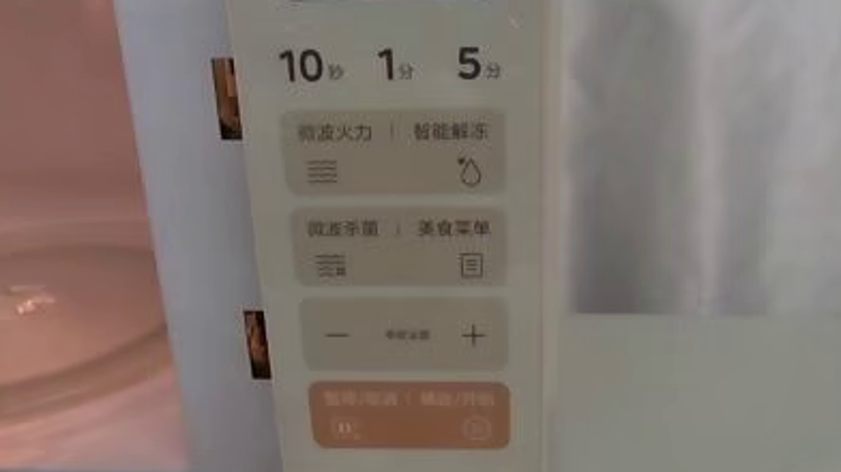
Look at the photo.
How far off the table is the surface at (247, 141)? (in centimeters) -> About 17.0 centimetres
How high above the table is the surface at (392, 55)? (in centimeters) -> About 19.2 centimetres
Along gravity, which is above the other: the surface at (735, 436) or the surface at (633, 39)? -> The surface at (633, 39)
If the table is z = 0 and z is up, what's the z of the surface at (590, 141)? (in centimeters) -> About 8.3 centimetres
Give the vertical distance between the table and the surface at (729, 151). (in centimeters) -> About 7.8 centimetres
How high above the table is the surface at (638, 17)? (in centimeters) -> About 16.3 centimetres
